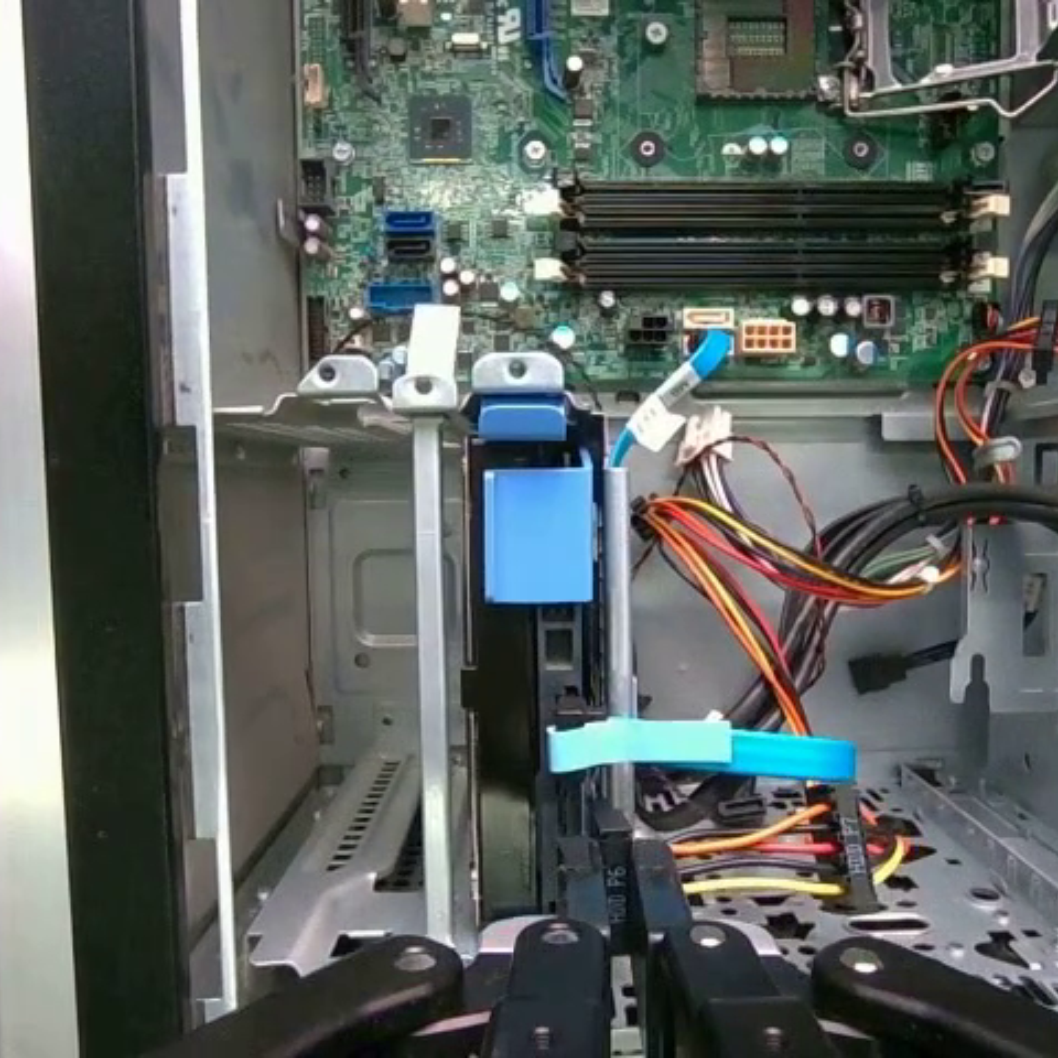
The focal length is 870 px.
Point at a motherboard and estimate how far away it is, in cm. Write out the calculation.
Position in the image: (622, 177)
Edge pixels: (300, 193), (990, 193)
Span in pixels = 990 - 300 = 690 px
True span: about 23.6 cm
Depth = focal length * true span / span in pixels = 870 * 23.6 / 690 = 29.8 cm
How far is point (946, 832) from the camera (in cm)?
28.2
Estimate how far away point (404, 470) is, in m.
0.322
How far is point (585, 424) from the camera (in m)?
0.177
